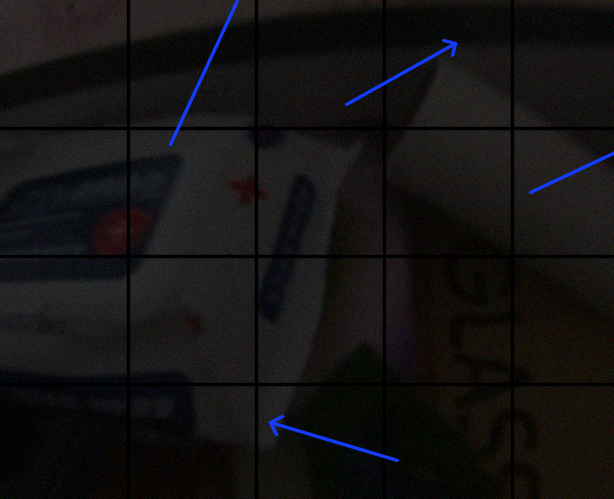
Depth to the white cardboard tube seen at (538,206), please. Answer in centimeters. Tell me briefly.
Roughly 16.9 cm.
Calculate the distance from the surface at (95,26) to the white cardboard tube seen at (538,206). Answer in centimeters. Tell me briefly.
Looks like 29.5 cm.
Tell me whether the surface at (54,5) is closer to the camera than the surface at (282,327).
no
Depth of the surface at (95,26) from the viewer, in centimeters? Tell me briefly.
I'd say 33.0 cm.
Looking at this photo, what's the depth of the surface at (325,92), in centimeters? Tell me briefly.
Roughly 18.7 cm.
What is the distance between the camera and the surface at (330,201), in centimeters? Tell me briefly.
16.4 cm.
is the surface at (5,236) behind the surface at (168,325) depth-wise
yes
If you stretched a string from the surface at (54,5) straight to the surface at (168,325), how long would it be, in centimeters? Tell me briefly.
It's about 32.0 cm.
